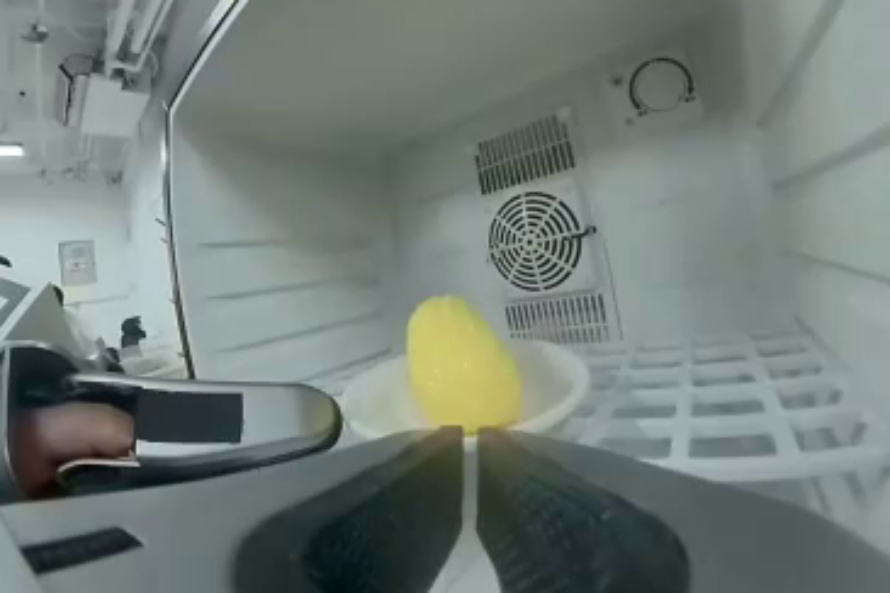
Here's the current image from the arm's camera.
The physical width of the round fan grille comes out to 7.7 centimetres.
